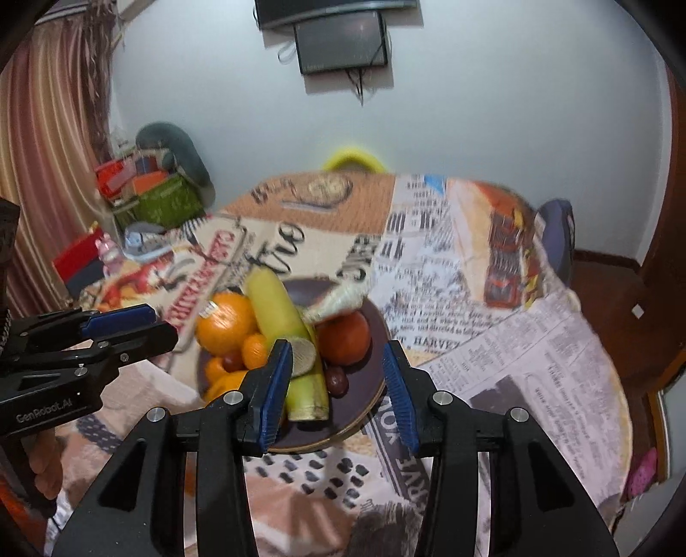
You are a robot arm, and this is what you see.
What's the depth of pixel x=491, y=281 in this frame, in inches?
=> 11.6
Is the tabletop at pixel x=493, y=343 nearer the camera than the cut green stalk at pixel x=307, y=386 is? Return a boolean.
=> false
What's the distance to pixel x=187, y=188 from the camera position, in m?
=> 1.354
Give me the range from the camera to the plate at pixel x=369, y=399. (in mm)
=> 195
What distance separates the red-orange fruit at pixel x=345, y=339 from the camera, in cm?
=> 21.2
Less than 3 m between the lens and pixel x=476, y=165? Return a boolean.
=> true
